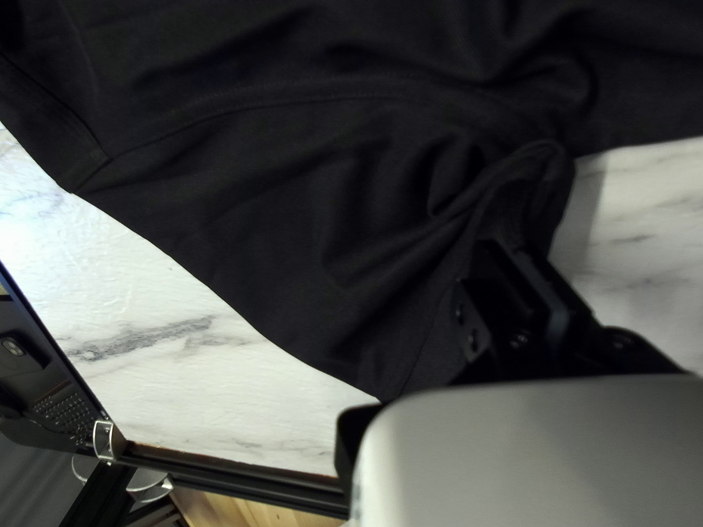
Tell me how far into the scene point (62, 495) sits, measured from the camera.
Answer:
Estimated at 96.8 cm.
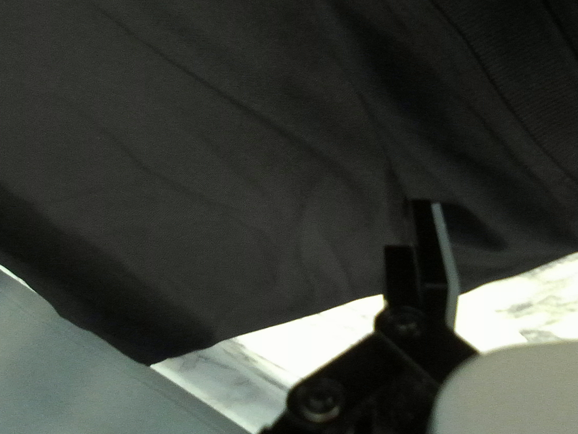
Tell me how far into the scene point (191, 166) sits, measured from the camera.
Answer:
Estimated at 29.1 cm.
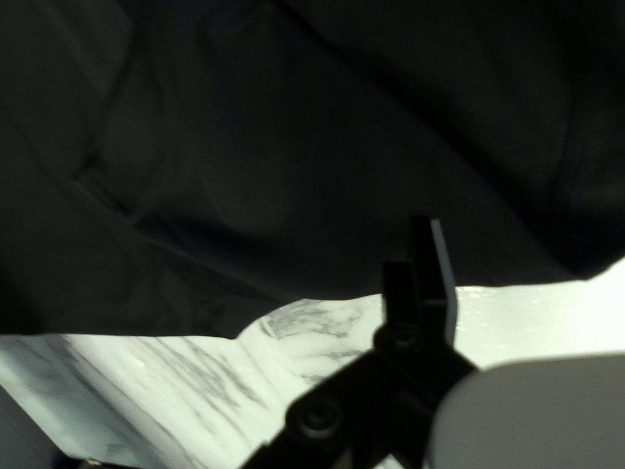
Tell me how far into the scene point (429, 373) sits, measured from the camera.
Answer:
Estimated at 9.2 cm.
